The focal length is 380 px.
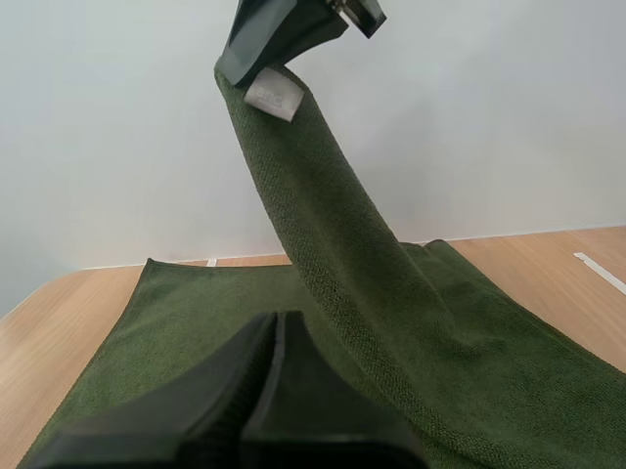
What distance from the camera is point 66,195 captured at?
0.461 meters

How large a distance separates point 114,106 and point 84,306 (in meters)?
0.229

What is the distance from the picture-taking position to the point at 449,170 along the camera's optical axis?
45.8cm

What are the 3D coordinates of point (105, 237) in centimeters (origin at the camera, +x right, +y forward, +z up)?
(-27.9, 48.9, -0.7)

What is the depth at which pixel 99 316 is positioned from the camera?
1.344 feet

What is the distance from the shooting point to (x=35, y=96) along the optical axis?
0.407 metres

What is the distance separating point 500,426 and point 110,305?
0.403m

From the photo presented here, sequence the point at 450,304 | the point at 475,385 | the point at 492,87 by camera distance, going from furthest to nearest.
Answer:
1. the point at 492,87
2. the point at 450,304
3. the point at 475,385

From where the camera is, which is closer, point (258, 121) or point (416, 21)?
point (258, 121)

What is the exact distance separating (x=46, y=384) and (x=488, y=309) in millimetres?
400

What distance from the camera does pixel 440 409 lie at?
26.5 cm

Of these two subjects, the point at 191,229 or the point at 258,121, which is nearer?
the point at 258,121

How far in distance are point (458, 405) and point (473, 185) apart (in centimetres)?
28.5

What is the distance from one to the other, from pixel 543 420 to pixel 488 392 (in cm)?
3.7

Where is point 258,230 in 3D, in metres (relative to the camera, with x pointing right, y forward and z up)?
(-0.079, 0.489, 0.004)

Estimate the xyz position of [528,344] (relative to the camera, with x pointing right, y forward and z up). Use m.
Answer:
(0.174, 0.315, -0.094)

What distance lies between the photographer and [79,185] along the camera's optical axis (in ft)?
1.494

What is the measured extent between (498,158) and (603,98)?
12.6 centimetres

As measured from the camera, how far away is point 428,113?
42.7cm

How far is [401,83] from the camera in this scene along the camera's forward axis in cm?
41.2

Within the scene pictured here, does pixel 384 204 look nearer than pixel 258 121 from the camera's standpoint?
No

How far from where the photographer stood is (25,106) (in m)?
0.412

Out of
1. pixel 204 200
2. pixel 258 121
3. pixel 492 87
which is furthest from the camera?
pixel 204 200
